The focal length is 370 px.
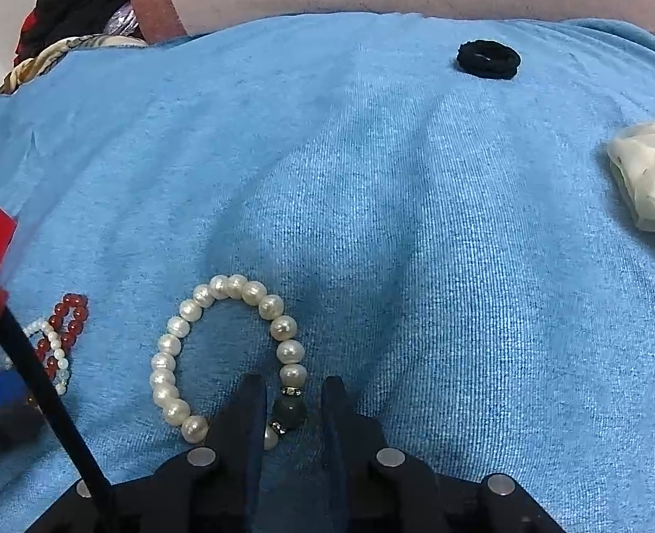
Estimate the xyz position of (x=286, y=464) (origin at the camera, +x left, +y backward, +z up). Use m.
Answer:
(0.012, -0.105, -0.064)

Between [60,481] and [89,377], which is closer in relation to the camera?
[60,481]

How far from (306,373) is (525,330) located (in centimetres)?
7.9

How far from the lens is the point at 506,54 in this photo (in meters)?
0.19

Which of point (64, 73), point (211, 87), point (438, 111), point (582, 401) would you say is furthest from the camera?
point (64, 73)

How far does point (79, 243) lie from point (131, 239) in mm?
44

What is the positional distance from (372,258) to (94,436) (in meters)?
0.14

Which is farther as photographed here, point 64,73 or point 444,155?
point 64,73

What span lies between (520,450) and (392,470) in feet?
0.19

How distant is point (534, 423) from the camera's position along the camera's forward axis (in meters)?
0.10

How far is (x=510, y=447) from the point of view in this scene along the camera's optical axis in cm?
9.5

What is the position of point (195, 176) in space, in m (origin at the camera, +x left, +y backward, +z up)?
(0.073, -0.190, 0.051)

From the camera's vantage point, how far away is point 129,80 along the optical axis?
315 millimetres

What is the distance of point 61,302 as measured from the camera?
15.8 cm

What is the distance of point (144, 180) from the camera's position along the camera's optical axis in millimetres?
198

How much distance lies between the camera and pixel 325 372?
0.394ft

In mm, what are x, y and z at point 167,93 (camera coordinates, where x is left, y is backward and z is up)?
(131, -263, 149)

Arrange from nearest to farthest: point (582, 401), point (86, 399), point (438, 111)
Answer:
point (582, 401), point (86, 399), point (438, 111)

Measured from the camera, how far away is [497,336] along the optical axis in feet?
0.38

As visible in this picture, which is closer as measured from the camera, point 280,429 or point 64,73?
point 280,429

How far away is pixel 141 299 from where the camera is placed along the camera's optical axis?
0.497 ft

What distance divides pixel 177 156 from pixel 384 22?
0.23 m

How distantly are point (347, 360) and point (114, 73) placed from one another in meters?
0.45
